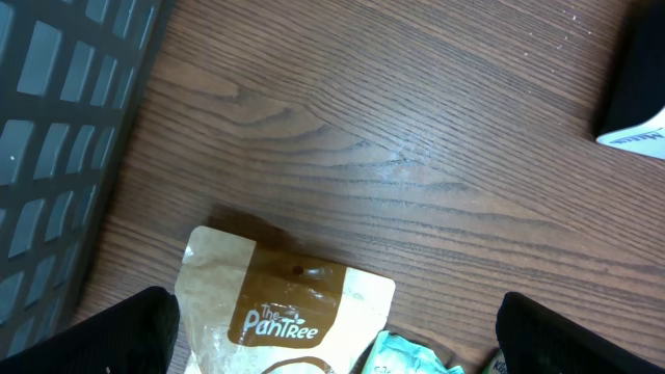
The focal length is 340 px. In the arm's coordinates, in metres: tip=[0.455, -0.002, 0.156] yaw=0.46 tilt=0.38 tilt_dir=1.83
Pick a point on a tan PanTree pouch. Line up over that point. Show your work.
Tan PanTree pouch: pixel (285, 311)
Spot straight below the gripper: (315, 215)
Offset right in the image ~ -0.022 m
Offset up in the image ~ -0.060 m
Image right, in the arm's axes = (cos(yaw), sin(yaw)) = (cos(0.46), sin(0.46)) = (0.896, 0.444)
Image up, in the arm's axes = (-sin(yaw), cos(yaw)) = (-0.444, 0.896)
Move = offset right * image right + offset up * image up = -0.022 * (0.896, 0.444) + (-0.060) * (-0.444, 0.896) = (0.007, -0.064) m
New position = tip + move = (0.455, -0.002) + (0.007, -0.064) = (0.462, -0.066) m
Length of the move = sqrt(0.007**2 + (-0.064)**2) = 0.064 m
Lined up before moving (within 0.02 m)? 0.064 >= 0.02, so no
